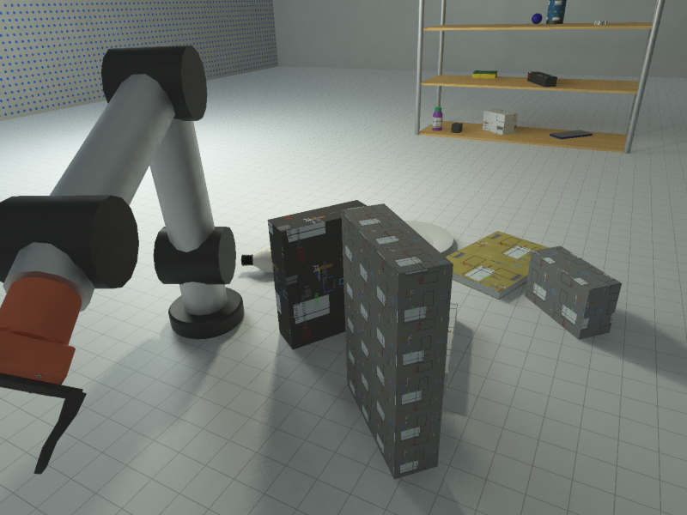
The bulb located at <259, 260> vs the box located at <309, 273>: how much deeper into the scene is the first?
10.5 inches more distance.
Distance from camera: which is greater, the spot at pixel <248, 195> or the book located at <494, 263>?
It's the spot at pixel <248, 195>.
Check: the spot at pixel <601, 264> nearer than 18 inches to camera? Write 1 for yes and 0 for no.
0
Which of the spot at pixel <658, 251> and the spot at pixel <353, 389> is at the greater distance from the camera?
The spot at pixel <658, 251> is the farther one.
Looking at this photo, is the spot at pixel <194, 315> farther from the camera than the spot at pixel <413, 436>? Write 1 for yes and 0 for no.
1
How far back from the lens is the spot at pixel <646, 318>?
About 35.5 inches from the camera.
